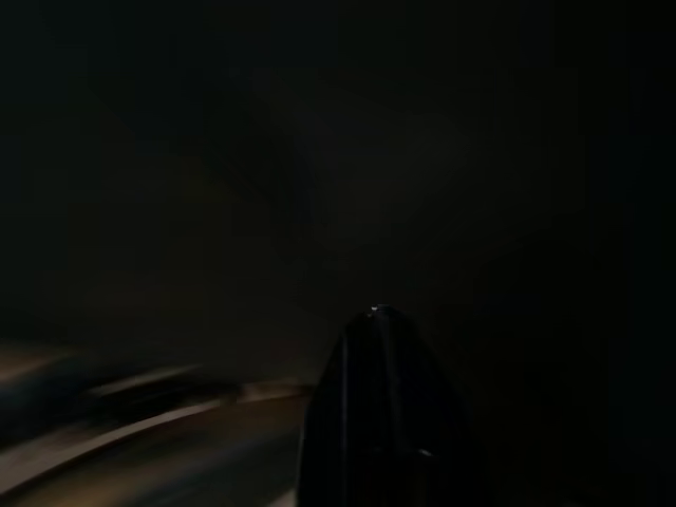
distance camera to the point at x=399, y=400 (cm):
7.4
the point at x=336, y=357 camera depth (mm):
89
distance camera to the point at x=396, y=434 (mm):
69
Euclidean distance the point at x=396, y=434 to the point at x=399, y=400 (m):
0.007
